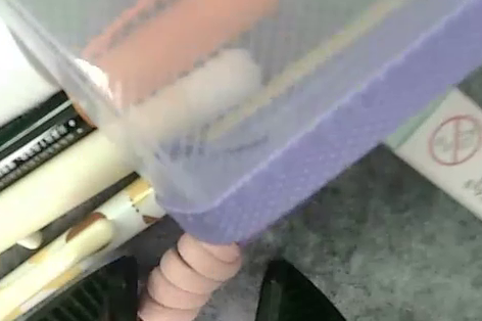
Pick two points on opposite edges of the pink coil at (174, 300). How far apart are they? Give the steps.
Physical span ≈ 1.5 cm
Endpoints: (149, 279), (194, 318)
Span in pixels = √((194 - 149)² + (318 - 279)²) = 60 px
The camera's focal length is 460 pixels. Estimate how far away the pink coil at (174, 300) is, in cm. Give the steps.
Depth = focal length · physical span / span in pixels = 460 · 1.5 / 60 = 11.5 cm
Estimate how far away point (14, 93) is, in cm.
9.1
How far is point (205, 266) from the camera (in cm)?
10.4
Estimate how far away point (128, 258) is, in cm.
11.6
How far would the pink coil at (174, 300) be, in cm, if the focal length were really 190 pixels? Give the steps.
Depth = focal length · physical span / span in pixels = 190 · 1.5 / 60 = 4.8 cm
